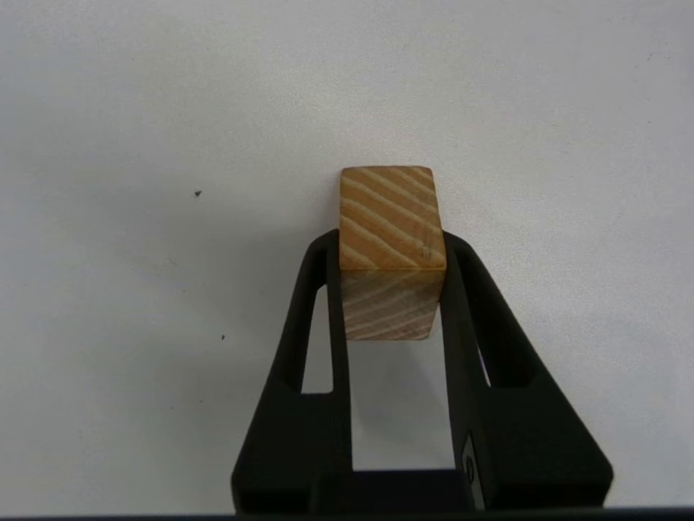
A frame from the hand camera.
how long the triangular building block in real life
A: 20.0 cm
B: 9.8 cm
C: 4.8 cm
C
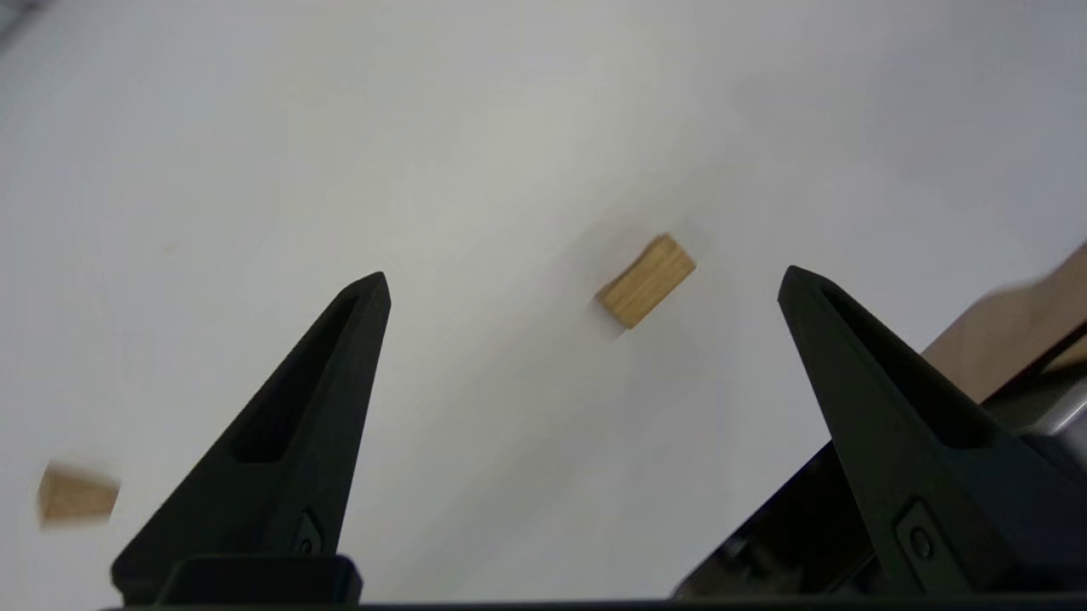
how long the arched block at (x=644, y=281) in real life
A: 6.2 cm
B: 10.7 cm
A
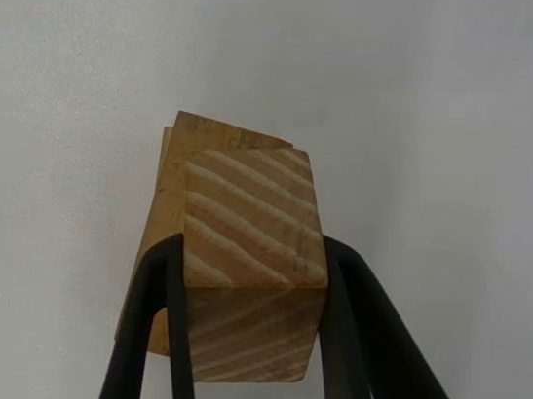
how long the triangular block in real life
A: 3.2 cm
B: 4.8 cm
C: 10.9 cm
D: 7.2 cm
B
